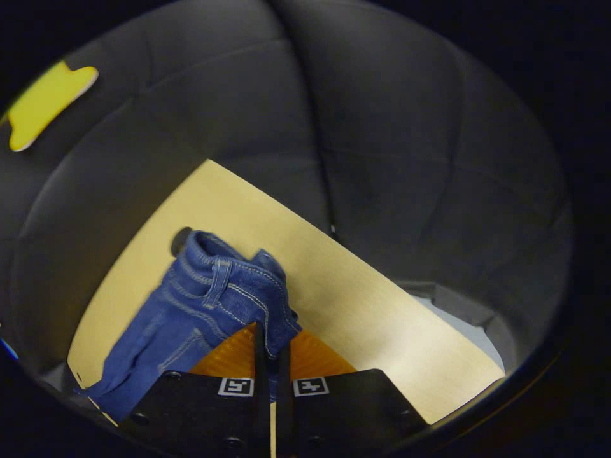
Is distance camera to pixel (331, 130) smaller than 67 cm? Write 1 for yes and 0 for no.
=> 1
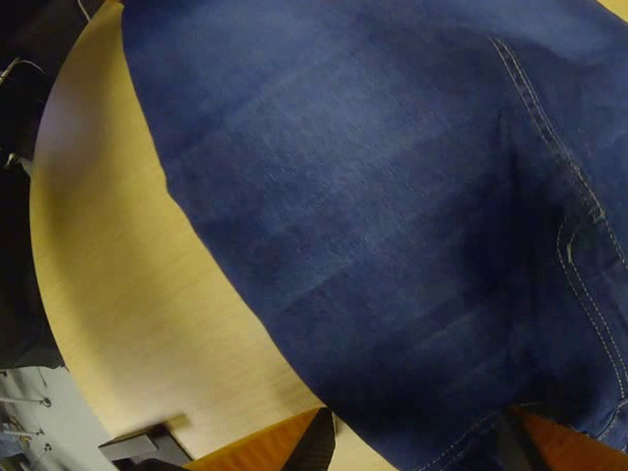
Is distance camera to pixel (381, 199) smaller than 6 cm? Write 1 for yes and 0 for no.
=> 0
